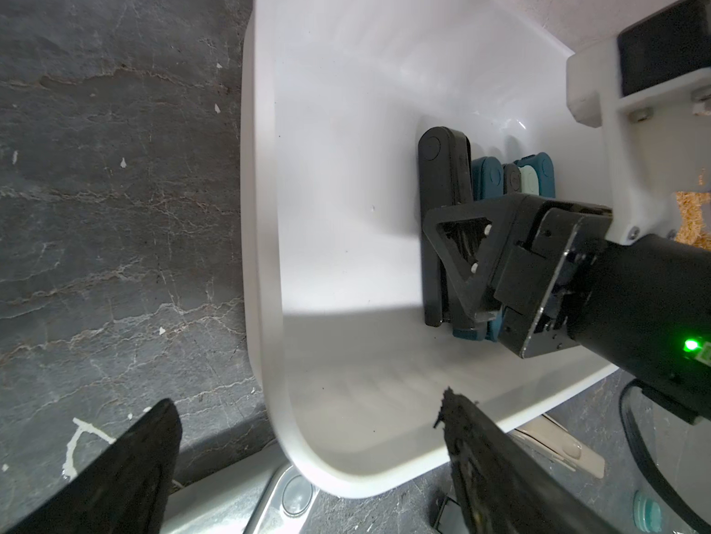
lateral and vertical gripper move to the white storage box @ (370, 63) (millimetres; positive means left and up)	(-41, 99)
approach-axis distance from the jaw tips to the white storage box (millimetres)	193
